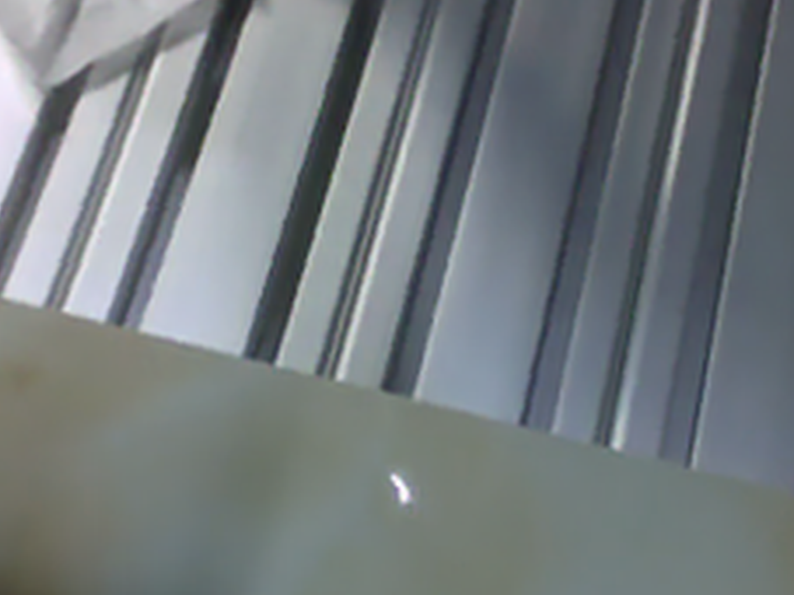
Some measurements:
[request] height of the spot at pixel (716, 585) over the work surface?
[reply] It's 0mm up.
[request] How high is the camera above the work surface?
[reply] The camera is at 403mm.
